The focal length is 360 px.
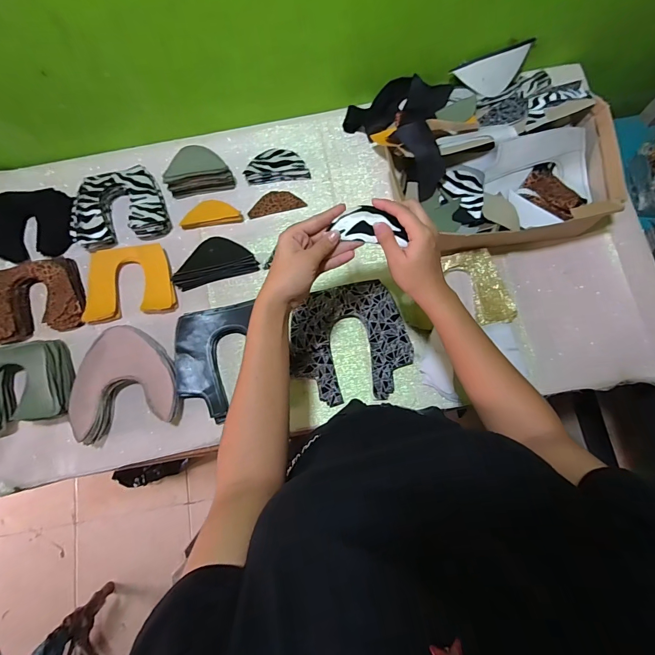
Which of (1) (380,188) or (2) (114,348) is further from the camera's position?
(1) (380,188)

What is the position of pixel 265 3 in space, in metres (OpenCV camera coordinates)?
(-0.093, -0.495, 0.549)

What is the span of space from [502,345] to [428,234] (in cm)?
29.0

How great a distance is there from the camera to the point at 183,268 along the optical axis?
65.5 centimetres

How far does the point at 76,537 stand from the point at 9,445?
3.169 feet

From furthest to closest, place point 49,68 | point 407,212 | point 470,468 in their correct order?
point 49,68 → point 407,212 → point 470,468

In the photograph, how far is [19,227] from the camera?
0.707m

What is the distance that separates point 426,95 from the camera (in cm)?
67.3

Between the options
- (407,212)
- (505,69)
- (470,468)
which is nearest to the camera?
(470,468)

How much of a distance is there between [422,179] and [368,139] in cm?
17.1

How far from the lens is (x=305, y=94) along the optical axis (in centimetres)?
68.2

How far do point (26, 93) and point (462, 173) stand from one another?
0.739 metres

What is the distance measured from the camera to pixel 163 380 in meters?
0.587

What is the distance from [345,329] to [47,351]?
0.492m

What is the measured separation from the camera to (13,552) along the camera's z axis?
135.0 cm

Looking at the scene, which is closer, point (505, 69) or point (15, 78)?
point (15, 78)

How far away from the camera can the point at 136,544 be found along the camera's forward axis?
4.304ft

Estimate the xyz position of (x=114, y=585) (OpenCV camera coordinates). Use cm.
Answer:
(-72.8, 88.3, 128.1)

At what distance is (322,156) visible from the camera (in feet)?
2.319

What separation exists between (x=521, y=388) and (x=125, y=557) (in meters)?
1.495

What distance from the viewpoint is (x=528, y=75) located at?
686 mm

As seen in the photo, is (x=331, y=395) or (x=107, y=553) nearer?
(x=331, y=395)

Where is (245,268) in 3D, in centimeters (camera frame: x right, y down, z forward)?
(-14.5, -10.5, 64.9)
